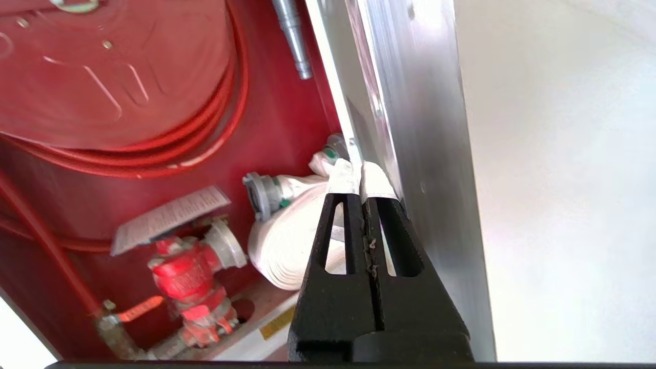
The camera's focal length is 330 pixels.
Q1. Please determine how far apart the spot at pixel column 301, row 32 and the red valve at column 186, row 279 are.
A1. 52 cm

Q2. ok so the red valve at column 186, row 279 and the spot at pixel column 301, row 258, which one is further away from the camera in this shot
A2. The spot at pixel column 301, row 258

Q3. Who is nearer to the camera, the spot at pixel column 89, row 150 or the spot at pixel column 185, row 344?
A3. The spot at pixel column 89, row 150

